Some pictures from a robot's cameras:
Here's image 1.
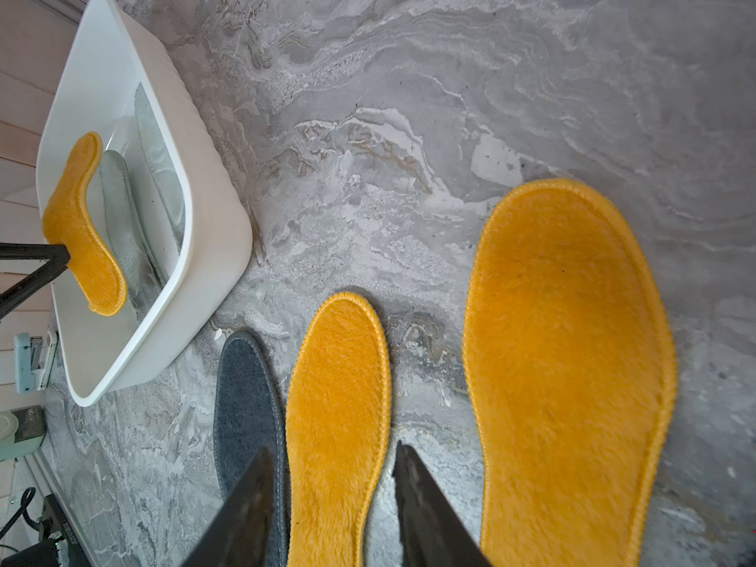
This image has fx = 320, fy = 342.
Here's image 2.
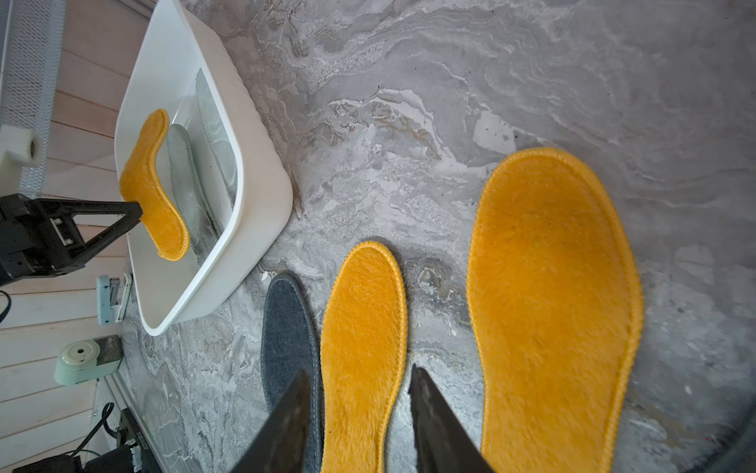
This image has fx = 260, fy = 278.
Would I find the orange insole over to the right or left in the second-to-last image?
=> right
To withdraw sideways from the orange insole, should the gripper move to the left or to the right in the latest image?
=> left
